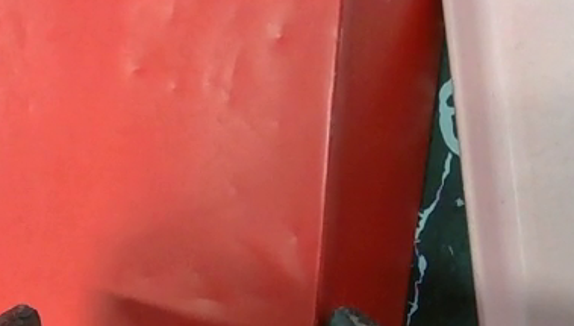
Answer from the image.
Camera-to-pixel (82, 300) range? Roughly is fine. -> That's 160 millimetres.
At what distance from the camera does pixel (321, 58) appear? Roughly is fine. -> 143 millimetres or so.
How far does pixel (17, 226) lie from the point of view of this shot? Roughly is fine. -> Roughly 167 millimetres.
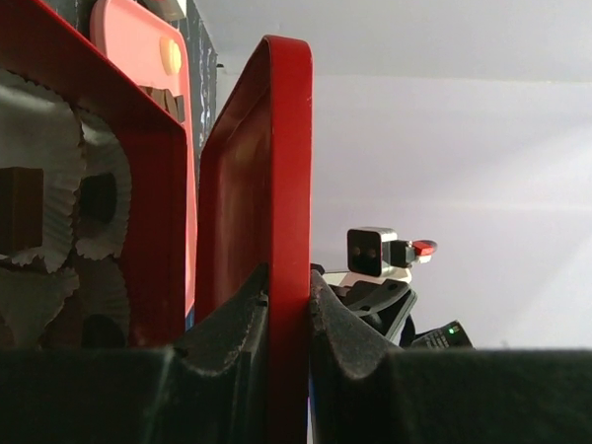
Camera-to-pixel (88, 226) range? Roughly is fine. -> That's 241 millimetres.
At what distance from the camera does pixel (452, 245) appear? Roughly is fine. -> 793 millimetres or so.
How far does pixel (516, 185) lie from the point of view of this shot? Roughly is fine. -> Roughly 790 millimetres.
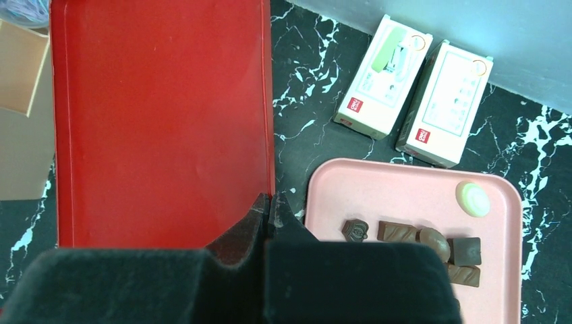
Camera-to-pixel (334, 42) range? Roughly is fine. -> That's 327 millimetres.
At what distance from the camera does pixel (35, 112) appear? Roughly is fine. -> 283 millimetres or so.
How far does pixel (259, 248) lie from the point of view of this shot? Roughly is fine. -> Roughly 79 millimetres.
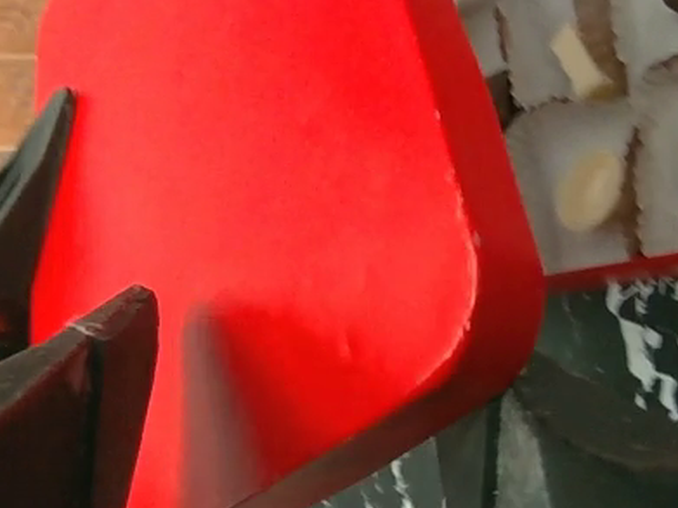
Camera-to-pixel (240, 418) range? Roughly is fine. -> That's 130 millimetres.
At what distance from the camera does pixel (273, 198) appear? Roughly is fine. -> 131 millimetres or so.
How far does pixel (380, 160) lie from the point of view of this shot? Roughly is fine. -> Roughly 106 millimetres.
